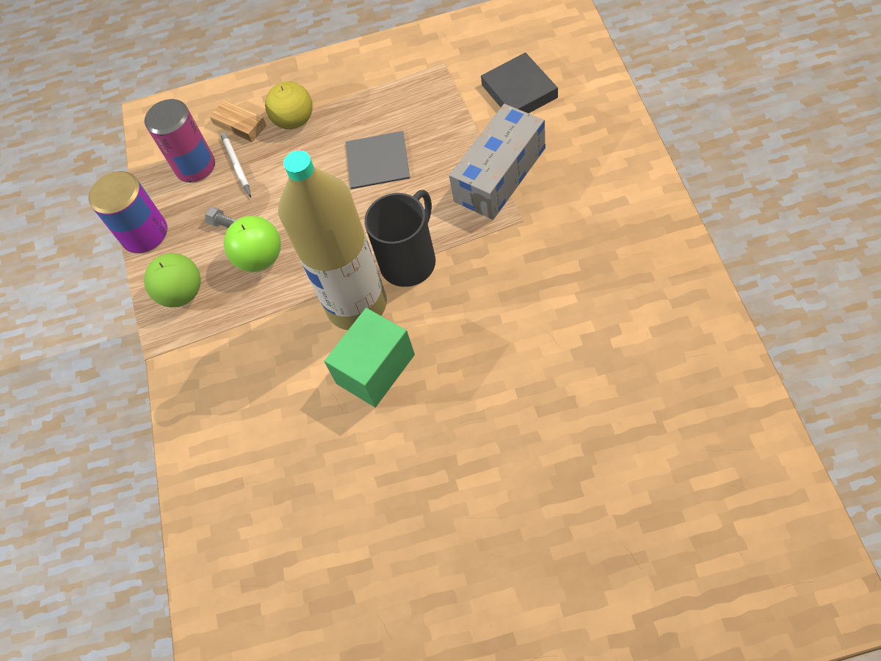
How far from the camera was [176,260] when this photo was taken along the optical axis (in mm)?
1220

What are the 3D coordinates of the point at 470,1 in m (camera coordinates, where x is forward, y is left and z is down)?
(2.659, -0.092, -0.997)

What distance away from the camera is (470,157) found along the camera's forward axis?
1.244 metres

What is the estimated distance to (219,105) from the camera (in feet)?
4.635

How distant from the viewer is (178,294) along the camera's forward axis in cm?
121.5

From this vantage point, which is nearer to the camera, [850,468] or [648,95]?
[850,468]

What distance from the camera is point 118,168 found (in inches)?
98.99

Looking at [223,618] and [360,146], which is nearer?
[223,618]

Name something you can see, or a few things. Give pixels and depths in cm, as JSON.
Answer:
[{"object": "box", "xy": [498, 161], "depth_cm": 123.5}, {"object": "bottle", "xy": [330, 241], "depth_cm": 102.2}]

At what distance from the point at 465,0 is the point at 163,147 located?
1.625 m

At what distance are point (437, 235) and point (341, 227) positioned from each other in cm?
27.5

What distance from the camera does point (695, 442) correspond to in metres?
1.076

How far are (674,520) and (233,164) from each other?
835mm

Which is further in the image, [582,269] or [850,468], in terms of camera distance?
[850,468]

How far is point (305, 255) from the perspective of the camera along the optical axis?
1051mm

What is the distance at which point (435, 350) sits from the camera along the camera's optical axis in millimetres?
1179

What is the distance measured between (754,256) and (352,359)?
135.8 cm

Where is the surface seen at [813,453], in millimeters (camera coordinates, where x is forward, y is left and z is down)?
(1052, -447, 147)
